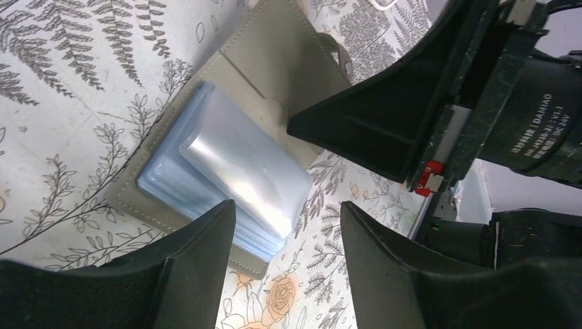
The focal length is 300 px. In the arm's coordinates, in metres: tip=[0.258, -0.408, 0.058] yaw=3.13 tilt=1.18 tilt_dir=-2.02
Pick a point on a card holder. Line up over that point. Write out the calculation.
Card holder: pixel (273, 68)
Where the gripper would land: (258, 204)
Gap right in the image ≈ 0.014 m
Gap up in the image ≈ 0.086 m
Image right, in the arm's axes = (cos(yaw), sin(yaw)) = (cos(3.13), sin(3.13)) = (-1.000, 0.012)
Image up, in the arm's axes = (-sin(yaw), cos(yaw)) = (-0.012, -1.000)
Move = gap right * image right + gap up * image up = 0.014 * (-1.000, 0.012) + 0.086 * (-0.012, -1.000) = (-0.015, -0.086) m
New position = tip + move = (0.258, -0.408) + (-0.015, -0.086) = (0.243, -0.494) m
Distance to move = sqrt((-0.015)^2 + (-0.086)^2) = 0.087 m
Lined up already (within 0.02 m)? 0.087 >= 0.02, so no
